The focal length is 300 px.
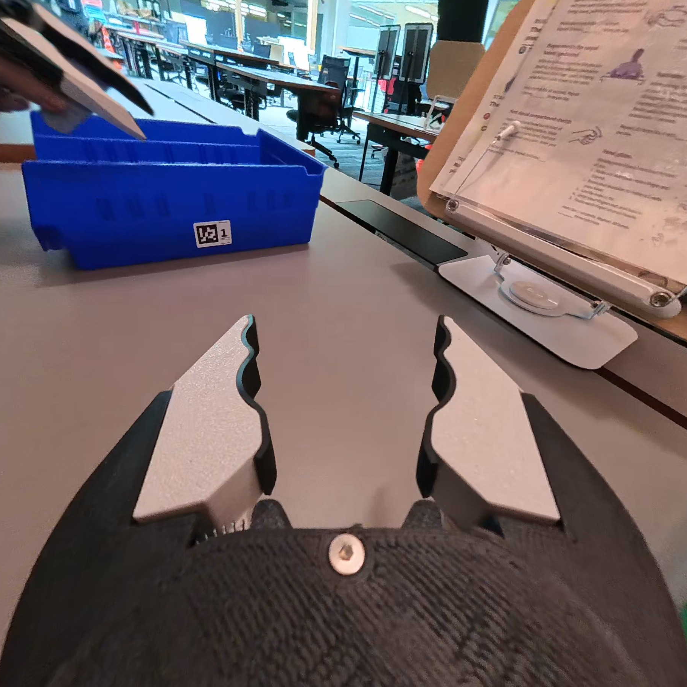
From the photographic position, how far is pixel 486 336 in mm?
336

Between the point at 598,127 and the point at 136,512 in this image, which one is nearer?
the point at 136,512

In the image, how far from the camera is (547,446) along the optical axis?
0.072 meters

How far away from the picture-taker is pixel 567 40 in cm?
27.6

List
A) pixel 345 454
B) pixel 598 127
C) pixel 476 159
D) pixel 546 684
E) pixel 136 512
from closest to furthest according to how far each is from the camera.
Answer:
pixel 546 684, pixel 136 512, pixel 345 454, pixel 598 127, pixel 476 159

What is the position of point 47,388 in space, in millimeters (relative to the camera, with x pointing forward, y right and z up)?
(212, -203, -31)

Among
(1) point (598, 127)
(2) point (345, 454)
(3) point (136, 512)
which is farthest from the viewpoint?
(1) point (598, 127)

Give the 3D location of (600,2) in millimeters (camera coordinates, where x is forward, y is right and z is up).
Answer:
(263, 226, 299)

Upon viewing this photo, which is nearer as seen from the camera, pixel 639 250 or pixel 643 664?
pixel 643 664

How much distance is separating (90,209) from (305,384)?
0.252 metres

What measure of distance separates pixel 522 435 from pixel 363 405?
0.172m

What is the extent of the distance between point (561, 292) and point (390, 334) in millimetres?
296

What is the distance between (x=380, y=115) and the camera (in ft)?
6.566

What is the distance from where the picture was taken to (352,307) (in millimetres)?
340

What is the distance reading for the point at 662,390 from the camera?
31.2cm

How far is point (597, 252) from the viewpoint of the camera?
25.5cm

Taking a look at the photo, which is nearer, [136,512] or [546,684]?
[546,684]

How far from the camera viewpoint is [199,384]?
90 millimetres

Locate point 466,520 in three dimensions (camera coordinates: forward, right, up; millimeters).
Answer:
(66, 27, -39)

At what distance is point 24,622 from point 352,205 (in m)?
0.630

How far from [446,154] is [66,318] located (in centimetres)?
41.1

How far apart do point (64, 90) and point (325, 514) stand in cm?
39.1

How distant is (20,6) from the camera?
25.3 cm
